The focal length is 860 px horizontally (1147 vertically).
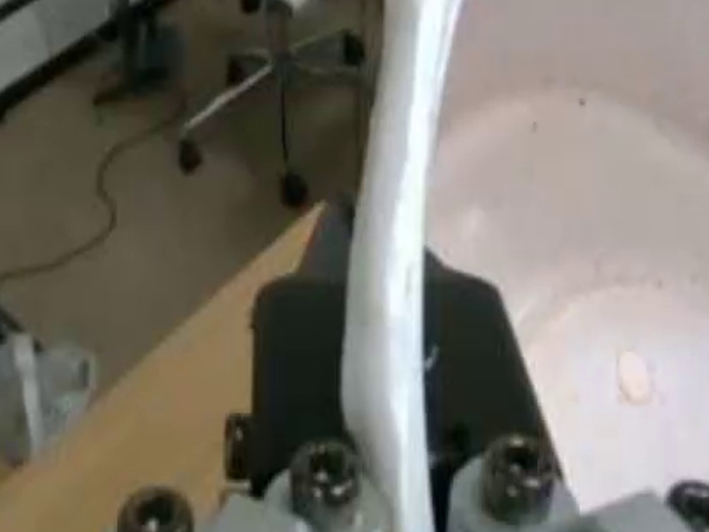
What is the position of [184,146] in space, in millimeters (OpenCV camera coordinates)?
(-511, -272, 2506)

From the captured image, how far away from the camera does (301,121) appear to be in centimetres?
257.4

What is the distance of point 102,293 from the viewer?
2169 millimetres

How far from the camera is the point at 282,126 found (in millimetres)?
2402

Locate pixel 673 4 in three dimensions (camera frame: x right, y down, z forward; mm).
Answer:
(80, -50, 221)

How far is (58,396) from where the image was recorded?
181.5cm

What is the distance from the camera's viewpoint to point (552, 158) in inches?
8.71

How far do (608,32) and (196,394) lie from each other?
0.471m

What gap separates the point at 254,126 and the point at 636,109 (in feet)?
7.916

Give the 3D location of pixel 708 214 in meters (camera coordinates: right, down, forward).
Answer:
(0.094, -0.011, 0.235)

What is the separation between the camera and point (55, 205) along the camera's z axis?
2.463 meters

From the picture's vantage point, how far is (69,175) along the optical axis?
255.6 centimetres

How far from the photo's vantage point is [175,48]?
3.006m

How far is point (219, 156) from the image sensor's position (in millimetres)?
2519

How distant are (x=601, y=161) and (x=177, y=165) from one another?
7.809 ft

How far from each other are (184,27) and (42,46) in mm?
521
